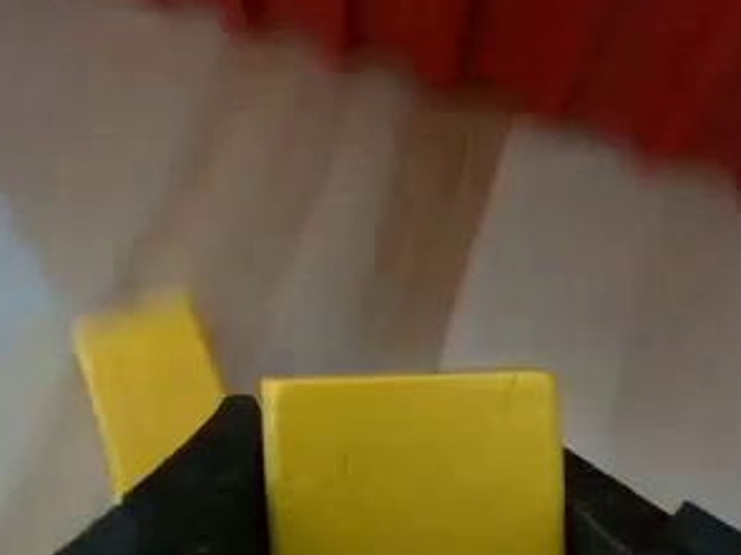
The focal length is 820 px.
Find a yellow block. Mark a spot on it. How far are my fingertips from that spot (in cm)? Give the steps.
Where the fingertips would meet: at (376, 433), depth ≈ 11.0 cm
Yellow block: at (413, 458), depth ≈ 7.9 cm
Forward = object depth - fingertip depth = 7.9 - 11.0 = -3.1 cm
Right of the fingertips ≈ 0.1 cm
Down from the fingertips ≈ -0.3 cm
Total distance = sqrt(forward^2 + right^2 + down^2) = sqrt((-3.1)^2 + 0.1^2 + (-0.3)^2) = 3.1 cm
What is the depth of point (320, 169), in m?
0.240
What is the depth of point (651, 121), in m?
0.218
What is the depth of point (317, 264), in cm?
22.9
